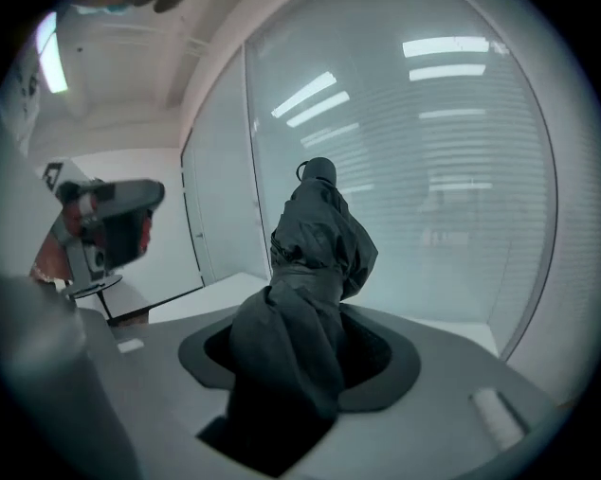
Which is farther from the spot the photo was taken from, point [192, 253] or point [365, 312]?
point [192, 253]
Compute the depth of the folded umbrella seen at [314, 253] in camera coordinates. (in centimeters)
9.1 cm
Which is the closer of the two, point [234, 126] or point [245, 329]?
point [245, 329]
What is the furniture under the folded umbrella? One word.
Table
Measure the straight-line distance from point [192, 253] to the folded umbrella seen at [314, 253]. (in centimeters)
274.1 cm
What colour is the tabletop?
Grey
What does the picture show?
A fisheye view of a folded black umbrella in front of a camera on a grey table, with a large glass partition behind it and a blurry dark and red device on the left.
